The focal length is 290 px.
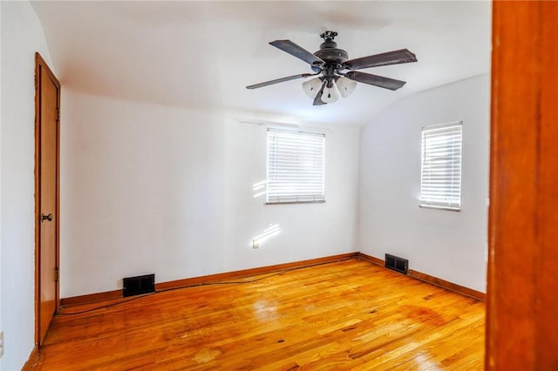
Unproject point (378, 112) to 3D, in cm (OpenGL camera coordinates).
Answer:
(148, 108, -425)

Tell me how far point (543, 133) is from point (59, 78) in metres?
3.38

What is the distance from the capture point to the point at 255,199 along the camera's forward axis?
3789 millimetres

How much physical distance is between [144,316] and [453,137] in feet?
12.4

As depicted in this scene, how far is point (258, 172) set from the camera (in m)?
3.79

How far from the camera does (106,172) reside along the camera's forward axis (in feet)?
9.70

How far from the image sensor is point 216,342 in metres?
2.24

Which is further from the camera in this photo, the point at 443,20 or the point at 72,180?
the point at 72,180

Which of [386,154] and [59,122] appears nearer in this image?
[59,122]

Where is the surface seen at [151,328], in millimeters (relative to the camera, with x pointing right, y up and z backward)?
(-1090, -1224, -2438)

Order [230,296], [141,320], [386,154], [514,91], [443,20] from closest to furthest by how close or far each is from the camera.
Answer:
[514,91] < [443,20] < [141,320] < [230,296] < [386,154]

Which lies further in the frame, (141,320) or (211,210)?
(211,210)

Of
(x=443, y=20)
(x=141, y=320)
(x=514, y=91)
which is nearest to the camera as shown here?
(x=514, y=91)

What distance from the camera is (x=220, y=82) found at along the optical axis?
3035 mm

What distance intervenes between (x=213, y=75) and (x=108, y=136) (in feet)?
4.11

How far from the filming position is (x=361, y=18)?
6.99ft

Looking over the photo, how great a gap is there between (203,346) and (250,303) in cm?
79

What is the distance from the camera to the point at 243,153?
3.69 meters

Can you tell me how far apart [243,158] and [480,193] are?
2.72 metres

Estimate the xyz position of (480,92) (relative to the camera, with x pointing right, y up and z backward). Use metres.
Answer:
(2.14, 0.99, -3.04)

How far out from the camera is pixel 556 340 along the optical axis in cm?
35

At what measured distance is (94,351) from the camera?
212cm

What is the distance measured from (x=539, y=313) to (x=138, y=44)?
9.46 feet
